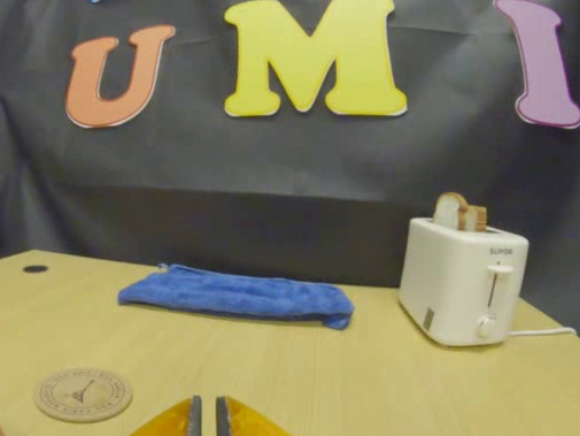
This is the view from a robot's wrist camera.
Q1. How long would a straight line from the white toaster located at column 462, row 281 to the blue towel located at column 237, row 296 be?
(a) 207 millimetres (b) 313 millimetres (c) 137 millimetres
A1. (b)

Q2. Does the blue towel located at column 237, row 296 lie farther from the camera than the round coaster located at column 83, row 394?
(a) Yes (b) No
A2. (a)

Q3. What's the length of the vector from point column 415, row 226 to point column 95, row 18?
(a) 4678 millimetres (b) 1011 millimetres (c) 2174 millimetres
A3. (b)

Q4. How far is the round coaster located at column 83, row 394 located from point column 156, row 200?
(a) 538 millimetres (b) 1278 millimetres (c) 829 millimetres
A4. (a)

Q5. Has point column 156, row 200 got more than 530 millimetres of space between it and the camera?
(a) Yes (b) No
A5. (a)

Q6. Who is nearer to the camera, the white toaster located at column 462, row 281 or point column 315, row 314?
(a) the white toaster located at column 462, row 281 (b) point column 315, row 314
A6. (a)

